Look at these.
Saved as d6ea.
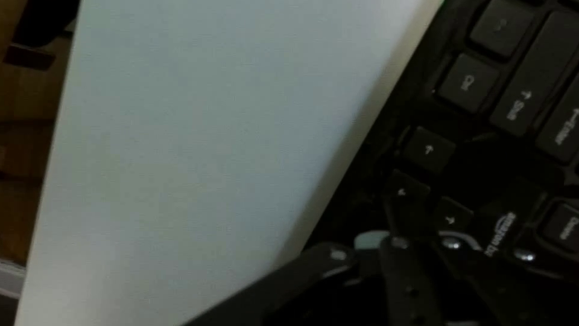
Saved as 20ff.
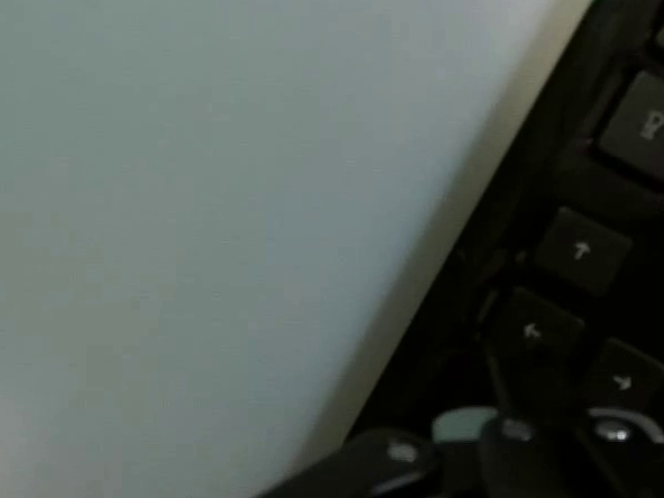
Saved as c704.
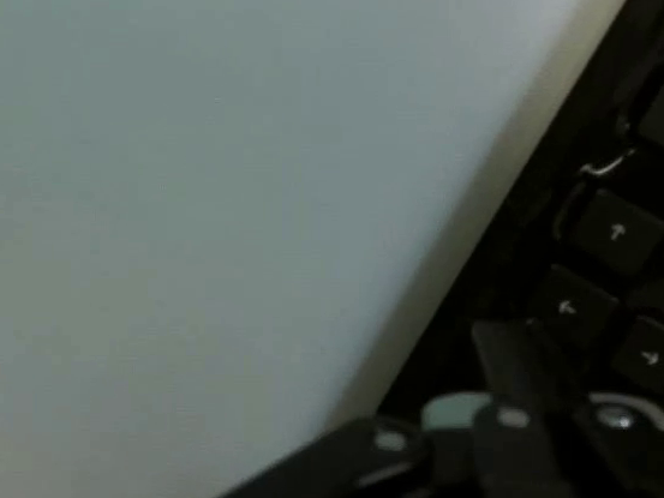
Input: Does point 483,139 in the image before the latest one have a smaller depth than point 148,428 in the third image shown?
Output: Yes.
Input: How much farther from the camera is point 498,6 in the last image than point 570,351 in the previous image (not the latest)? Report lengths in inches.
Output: 1.4
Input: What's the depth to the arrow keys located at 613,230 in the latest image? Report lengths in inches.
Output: 7.5
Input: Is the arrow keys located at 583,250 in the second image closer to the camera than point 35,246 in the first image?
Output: Yes.
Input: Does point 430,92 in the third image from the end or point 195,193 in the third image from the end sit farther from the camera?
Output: point 195,193 in the third image from the end
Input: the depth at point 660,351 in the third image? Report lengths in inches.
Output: 7.4
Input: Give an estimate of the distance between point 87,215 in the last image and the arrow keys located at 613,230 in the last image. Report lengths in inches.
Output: 4.9
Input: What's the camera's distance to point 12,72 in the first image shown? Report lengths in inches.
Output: 42.9
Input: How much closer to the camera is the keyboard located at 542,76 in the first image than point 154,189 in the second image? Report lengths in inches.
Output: 1.6
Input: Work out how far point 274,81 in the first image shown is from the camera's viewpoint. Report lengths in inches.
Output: 7.7
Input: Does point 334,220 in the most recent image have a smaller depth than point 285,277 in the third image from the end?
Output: No.
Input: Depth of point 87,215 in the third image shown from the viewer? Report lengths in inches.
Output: 8.7
